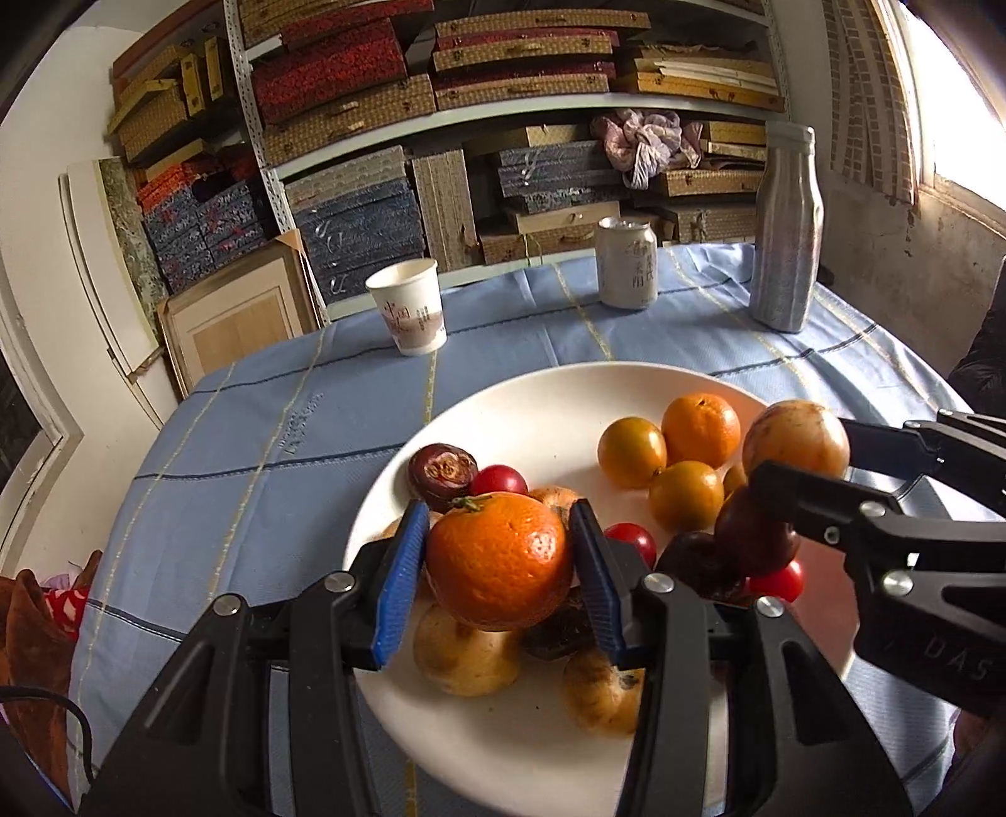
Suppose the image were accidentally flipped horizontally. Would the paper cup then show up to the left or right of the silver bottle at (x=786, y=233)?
Right
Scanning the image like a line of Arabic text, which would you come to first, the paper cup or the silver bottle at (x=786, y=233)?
The silver bottle
